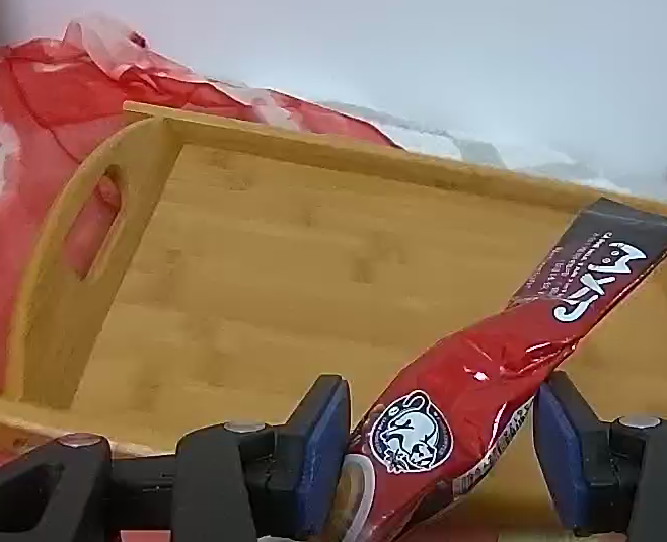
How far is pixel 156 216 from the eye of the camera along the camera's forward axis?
426mm

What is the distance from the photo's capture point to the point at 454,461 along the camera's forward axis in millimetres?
133

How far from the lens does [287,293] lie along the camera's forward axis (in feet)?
1.29

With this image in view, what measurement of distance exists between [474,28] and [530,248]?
24.1 cm

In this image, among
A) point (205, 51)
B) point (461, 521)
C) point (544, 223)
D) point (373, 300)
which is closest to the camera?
point (461, 521)

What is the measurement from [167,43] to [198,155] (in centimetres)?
21.3

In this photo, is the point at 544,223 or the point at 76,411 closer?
the point at 76,411

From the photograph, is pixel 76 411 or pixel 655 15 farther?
pixel 655 15

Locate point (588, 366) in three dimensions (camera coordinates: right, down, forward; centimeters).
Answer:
(13.5, 5.3, 38.9)

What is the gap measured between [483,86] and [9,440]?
49.7cm

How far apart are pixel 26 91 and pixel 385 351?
353 millimetres

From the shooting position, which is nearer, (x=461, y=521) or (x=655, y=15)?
(x=461, y=521)

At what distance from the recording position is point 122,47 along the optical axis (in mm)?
598

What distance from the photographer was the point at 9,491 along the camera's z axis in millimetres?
88

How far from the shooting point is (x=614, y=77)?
2.031ft

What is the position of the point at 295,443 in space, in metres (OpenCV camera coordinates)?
(-0.006, 0.025, 0.109)

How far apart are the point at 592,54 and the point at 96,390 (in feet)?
1.63

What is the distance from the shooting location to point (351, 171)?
1.634 feet

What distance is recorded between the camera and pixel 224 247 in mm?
416

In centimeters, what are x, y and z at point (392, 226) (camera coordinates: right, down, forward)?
(3.6, -2.7, 45.9)

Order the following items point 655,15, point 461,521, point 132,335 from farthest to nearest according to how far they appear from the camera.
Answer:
point 655,15, point 132,335, point 461,521

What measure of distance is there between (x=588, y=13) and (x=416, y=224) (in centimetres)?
27.8

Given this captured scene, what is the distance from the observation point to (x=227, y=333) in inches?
14.39
